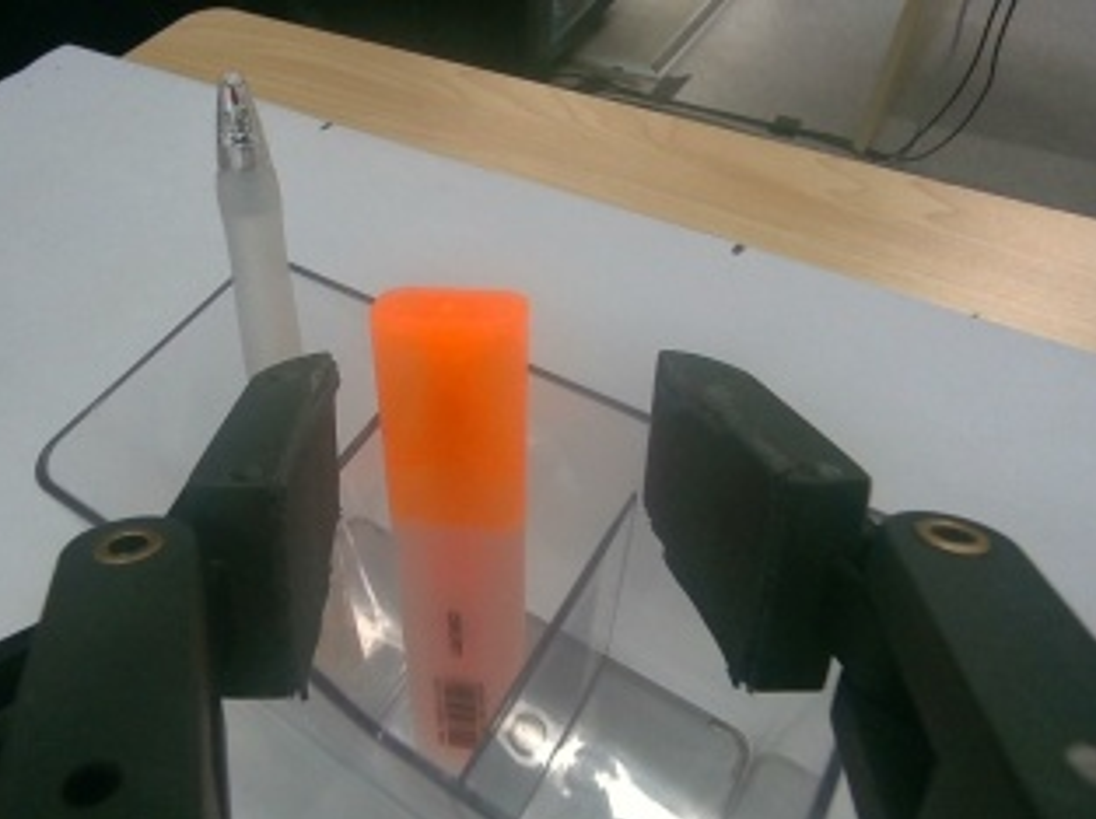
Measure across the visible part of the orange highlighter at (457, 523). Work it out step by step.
Actual size ≈ 2.4 cm
Opposite edges: (390, 523), (523, 523)
Size in pixels = 523 - 390 = 133 px
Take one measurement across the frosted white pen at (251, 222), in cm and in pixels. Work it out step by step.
Actual size ≈ 1.0 cm
Opposite edges: (224, 227), (280, 217)
Size in pixels = √((280 - 224)² + (227 - 217)²) = 57 px
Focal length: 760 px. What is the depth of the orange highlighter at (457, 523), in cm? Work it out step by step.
Depth = focal length · actual size / size in pixels = 760 · 2.4 / 133 = 13.7 cm
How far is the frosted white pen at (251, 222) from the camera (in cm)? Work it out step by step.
Depth = focal length · actual size / size in pixels = 760 · 1.0 / 57 = 13.3 cm
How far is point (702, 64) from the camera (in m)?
1.606
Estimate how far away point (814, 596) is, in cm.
7.9
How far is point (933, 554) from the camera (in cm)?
6.8
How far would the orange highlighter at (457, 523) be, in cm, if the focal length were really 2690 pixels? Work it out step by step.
Depth = focal length · actual size / size in pixels = 2690 · 2.4 / 133 = 48.5 cm
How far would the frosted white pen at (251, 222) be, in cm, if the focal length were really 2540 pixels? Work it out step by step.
Depth = focal length · actual size / size in pixels = 2540 · 1.0 / 57 = 44.6 cm
